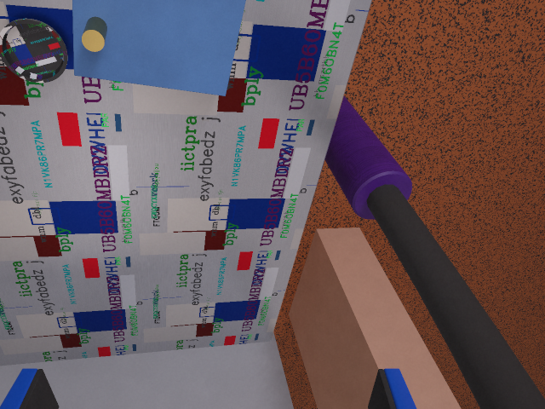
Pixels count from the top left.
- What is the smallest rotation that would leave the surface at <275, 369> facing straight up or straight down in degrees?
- roughly 90°
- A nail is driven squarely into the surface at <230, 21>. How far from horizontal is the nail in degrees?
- roughly 90°
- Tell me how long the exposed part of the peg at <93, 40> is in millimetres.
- roughly 35mm
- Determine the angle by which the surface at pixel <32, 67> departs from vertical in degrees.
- roughly 89°
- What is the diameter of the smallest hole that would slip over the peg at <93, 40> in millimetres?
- roughly 18mm
